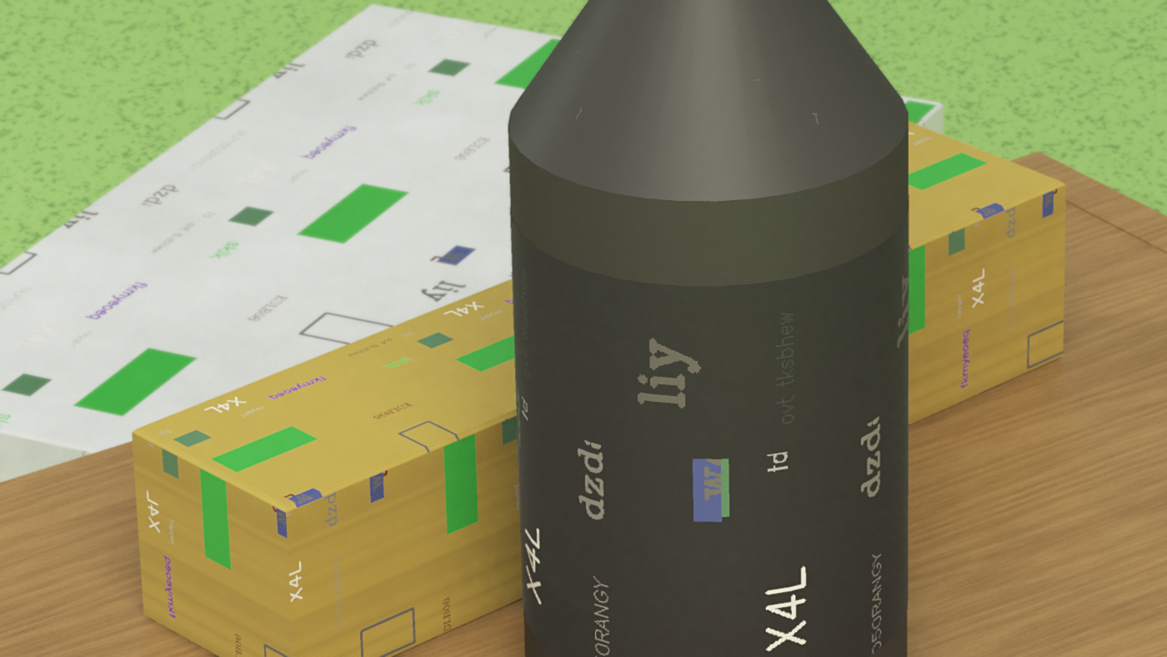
The distance from the camera to pixel [378, 221] is 1.45m.
The depth of pixel [202, 157] is 1.49m.
In this image, the depth of pixel [493, 441] is roughly 0.94m.
